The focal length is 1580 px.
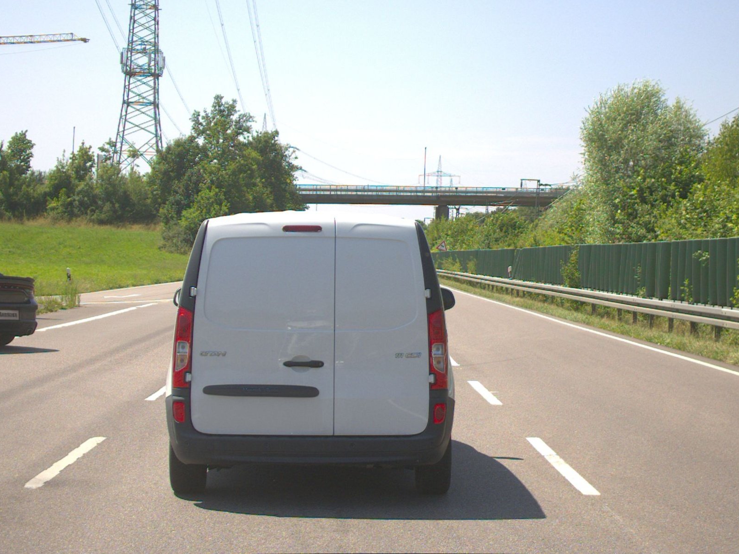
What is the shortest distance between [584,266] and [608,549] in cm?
3672

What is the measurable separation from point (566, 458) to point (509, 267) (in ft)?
184

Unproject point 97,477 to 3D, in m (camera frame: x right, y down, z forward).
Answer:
(-1.82, 1.34, 10.62)

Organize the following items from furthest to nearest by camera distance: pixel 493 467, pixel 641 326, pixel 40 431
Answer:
pixel 641 326, pixel 40 431, pixel 493 467

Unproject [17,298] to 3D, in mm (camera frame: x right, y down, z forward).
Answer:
(-5226, 313, 23534)

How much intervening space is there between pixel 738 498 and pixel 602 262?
3347cm

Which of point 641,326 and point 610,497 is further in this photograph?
point 641,326

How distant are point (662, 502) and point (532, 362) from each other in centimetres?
1273

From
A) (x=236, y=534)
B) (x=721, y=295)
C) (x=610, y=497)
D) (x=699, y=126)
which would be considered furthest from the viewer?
(x=699, y=126)

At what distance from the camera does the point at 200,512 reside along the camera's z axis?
9.21 meters

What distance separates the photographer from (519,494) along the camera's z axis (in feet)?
33.1

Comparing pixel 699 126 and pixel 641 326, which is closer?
pixel 641 326

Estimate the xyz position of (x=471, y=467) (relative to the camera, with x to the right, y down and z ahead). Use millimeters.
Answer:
(733, 1361, 11362)

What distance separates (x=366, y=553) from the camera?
26.4 ft

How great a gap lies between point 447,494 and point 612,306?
33.2m

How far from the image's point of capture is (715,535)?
28.5ft

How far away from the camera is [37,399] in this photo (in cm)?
1617

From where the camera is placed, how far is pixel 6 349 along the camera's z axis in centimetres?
2383

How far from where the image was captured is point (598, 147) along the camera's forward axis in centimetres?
5368

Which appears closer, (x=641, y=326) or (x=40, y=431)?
(x=40, y=431)

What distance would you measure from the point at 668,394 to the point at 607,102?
36152 millimetres

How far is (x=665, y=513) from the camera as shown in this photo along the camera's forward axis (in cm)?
936

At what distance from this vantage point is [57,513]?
910 cm
